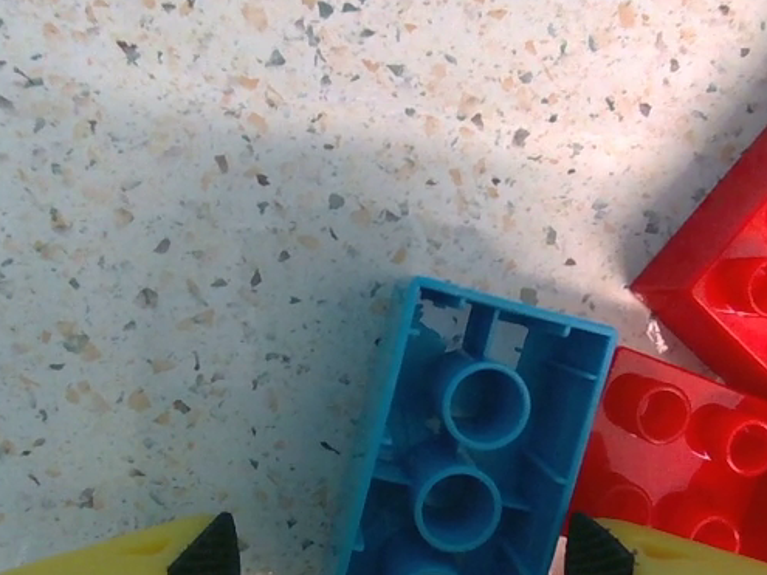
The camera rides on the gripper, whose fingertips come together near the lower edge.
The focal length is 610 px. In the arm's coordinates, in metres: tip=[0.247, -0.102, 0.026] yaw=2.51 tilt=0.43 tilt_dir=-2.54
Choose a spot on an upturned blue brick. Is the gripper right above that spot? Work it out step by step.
Upturned blue brick: pixel (442, 529)
Spot straight below the gripper: (403, 547)
Gap right in the image ≈ 0.004 m
Gap up in the image ≈ 0.004 m
Image right, in the arm's axes = (cos(yaw), sin(yaw)) = (cos(2.51), sin(2.51)) = (-0.807, 0.590)
Image up, in the arm's axes = (-sin(yaw), cos(yaw)) = (-0.590, -0.807)
Move = gap right × image right + gap up × image up = 0.004 × (-0.807, 0.590) + 0.004 × (-0.590, -0.807) = (-0.006, -0.001) m
Target = tip + move = (0.247, -0.102) + (-0.006, -0.001) = (0.241, -0.103) m
Length of the move = √((-0.006)² + (-0.001)²) = 0.006 m
Lined up (within 0.02 m)? 0.006 < 0.02, so yes
